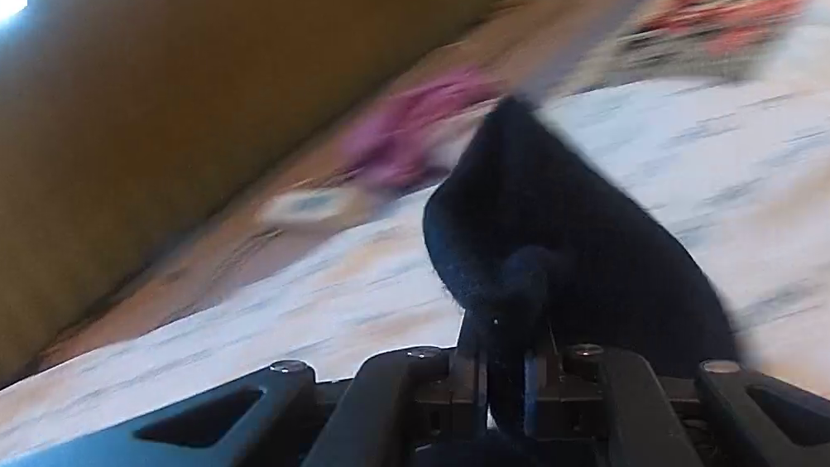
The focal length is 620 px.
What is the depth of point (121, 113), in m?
0.98
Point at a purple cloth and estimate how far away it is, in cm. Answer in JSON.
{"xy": [388, 150], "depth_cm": 83.2}
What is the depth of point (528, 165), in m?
0.16
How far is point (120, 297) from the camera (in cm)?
95.4
